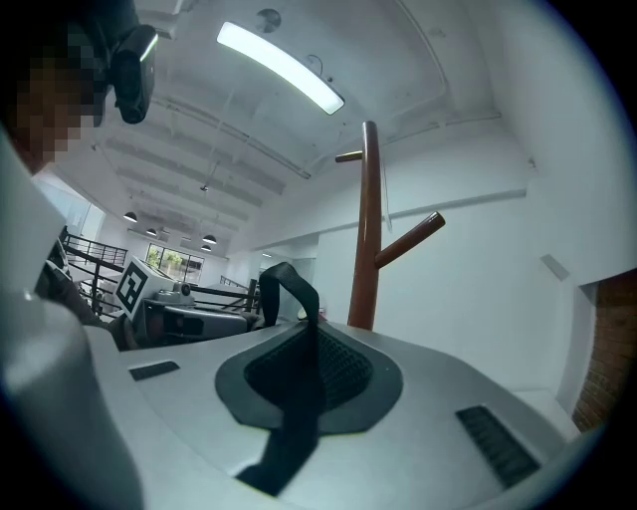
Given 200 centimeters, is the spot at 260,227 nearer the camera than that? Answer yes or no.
No
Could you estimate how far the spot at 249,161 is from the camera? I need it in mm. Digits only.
2839
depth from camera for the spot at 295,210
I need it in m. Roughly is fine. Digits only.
2.84
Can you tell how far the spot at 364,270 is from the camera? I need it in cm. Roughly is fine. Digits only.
16
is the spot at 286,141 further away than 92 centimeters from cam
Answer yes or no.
Yes
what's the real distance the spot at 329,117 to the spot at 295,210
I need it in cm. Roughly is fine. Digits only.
169
